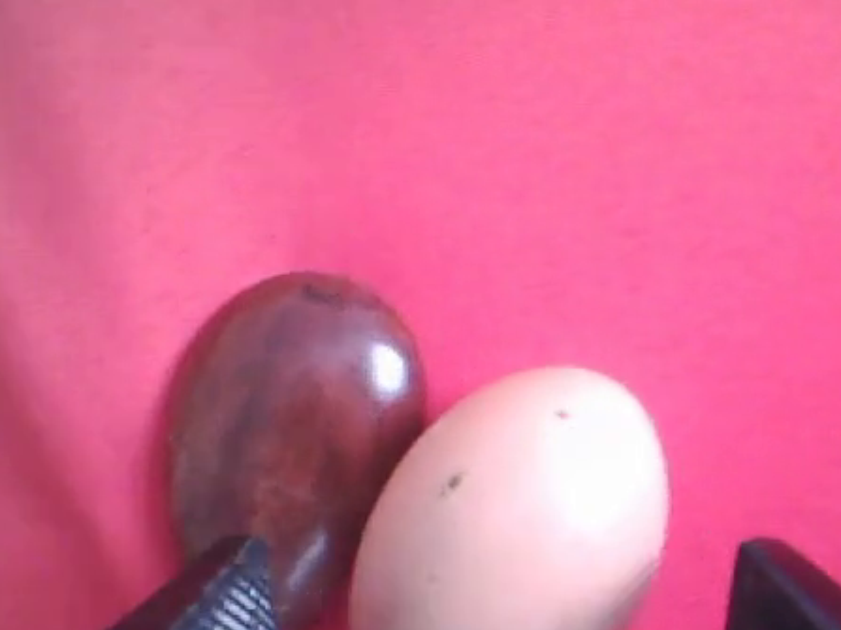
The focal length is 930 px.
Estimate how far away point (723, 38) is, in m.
0.150
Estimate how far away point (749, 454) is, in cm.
15.6
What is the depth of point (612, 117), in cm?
15.1
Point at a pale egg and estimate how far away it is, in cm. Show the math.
Position in the image: (510, 542)
Edge pixels: (386, 489), (629, 621)
Size in pixels = √((629 - 386)² + (621 - 489)²) = 277 px
Actual size ≈ 3.8 cm
Depth = focal length × actual size / size in pixels = 930 × 3.8 / 277 = 12.8 cm
